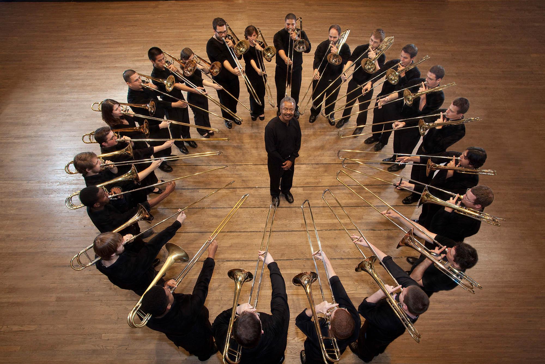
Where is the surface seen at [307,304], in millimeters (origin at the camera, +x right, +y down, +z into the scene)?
(444, 1569, 3818)

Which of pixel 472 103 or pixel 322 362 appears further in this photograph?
pixel 472 103

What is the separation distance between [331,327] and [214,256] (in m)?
1.84

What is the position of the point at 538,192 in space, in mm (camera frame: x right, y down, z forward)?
(4283, 171, 4809)

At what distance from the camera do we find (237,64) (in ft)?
15.6

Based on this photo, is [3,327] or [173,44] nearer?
[3,327]

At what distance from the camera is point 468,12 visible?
7895 millimetres

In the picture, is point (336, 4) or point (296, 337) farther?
point (336, 4)

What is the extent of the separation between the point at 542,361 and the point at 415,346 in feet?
4.98

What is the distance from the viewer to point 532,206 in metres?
4.65

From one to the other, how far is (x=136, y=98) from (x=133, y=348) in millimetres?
3242

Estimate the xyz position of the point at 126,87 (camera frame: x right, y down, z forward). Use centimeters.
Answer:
(-312, -201, 636)

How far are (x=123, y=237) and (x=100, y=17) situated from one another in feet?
24.5

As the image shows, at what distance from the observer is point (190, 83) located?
4.58m

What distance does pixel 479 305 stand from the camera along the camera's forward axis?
3.83m

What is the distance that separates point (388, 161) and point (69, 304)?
5005mm

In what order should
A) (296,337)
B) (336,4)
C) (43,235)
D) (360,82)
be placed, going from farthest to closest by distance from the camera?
(336,4) → (360,82) → (43,235) → (296,337)

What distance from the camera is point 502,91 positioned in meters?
6.24

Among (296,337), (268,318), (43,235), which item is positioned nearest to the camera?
(268,318)

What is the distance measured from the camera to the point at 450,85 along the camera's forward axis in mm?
4172

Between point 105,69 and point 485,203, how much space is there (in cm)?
748

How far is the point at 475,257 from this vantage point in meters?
2.87

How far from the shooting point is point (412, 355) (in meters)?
3.53
